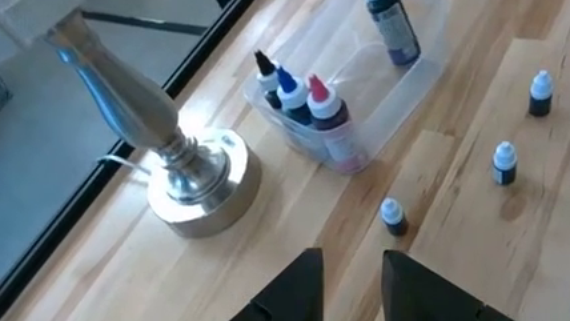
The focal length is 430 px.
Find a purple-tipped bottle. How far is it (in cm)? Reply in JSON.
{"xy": [385, 7], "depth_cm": 43.3}
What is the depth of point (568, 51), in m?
0.446
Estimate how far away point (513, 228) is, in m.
0.370
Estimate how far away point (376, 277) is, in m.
0.387
